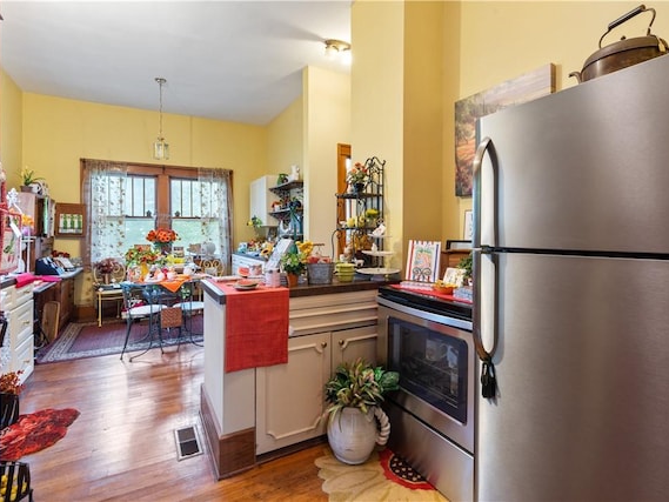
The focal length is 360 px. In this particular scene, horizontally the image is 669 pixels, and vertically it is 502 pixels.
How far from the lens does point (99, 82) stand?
4.73 m

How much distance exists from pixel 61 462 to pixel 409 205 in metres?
2.61

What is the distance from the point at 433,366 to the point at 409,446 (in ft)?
1.70

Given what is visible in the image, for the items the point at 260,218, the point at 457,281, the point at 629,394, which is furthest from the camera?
the point at 260,218

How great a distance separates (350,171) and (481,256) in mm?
1558

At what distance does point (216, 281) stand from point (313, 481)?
4.22 feet

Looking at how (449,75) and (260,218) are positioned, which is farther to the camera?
(260,218)

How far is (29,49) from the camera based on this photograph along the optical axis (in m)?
3.90

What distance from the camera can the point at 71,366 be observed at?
3.52 metres

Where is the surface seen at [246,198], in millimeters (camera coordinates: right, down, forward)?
(-1610, -966, 6582)

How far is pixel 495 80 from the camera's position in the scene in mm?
2216

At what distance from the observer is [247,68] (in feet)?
14.1

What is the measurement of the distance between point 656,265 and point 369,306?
61.9 inches

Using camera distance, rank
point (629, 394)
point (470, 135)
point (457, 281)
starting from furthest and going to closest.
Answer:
1. point (470, 135)
2. point (457, 281)
3. point (629, 394)

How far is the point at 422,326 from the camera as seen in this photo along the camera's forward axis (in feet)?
6.24

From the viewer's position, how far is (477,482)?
4.62 ft

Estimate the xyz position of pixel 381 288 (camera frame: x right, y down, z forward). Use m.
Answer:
(0.29, 0.24, 2.26)

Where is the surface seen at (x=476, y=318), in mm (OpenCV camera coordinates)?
(529, 249, 1338)

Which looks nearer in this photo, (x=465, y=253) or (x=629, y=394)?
(x=629, y=394)

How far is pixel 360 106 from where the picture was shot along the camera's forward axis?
9.49ft

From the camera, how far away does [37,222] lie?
4.47 metres

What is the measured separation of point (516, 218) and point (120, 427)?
8.99 feet

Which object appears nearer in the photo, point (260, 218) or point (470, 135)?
point (470, 135)
